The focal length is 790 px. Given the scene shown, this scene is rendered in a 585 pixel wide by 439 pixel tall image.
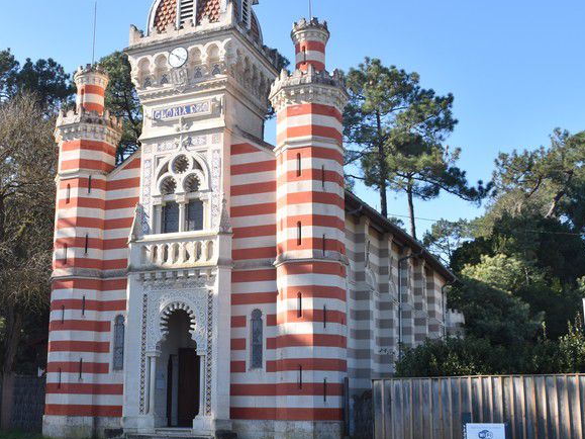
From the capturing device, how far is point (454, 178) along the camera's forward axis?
47931mm

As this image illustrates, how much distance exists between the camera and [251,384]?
868 inches

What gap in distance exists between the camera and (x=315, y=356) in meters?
21.0

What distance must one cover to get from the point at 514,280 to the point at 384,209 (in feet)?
28.6

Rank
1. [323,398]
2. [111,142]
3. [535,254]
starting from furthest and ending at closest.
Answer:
1. [535,254]
2. [111,142]
3. [323,398]

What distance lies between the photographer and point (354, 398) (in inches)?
843

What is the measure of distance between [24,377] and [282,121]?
40.4 ft

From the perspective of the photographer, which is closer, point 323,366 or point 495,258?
point 323,366

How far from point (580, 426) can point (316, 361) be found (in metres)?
7.46

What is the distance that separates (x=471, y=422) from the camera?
1573 centimetres

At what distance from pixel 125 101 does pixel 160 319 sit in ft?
69.3

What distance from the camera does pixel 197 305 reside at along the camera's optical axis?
74.2 ft

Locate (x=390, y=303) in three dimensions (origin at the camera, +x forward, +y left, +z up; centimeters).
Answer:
(2698, -327, -283)

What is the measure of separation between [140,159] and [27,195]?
22.9 feet

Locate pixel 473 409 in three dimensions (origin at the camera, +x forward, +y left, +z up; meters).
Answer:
(16.13, -3.57, -3.76)

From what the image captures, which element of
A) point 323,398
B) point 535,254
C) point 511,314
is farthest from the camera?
point 535,254

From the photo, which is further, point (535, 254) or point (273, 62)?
point (535, 254)

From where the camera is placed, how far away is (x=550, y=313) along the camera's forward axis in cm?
4300

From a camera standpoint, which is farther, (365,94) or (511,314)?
(365,94)

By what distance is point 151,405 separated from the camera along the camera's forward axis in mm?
22588

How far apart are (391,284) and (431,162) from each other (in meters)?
19.9

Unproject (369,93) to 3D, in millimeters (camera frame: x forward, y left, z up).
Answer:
(48304, -4614, 7620)

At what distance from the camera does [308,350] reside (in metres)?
21.0
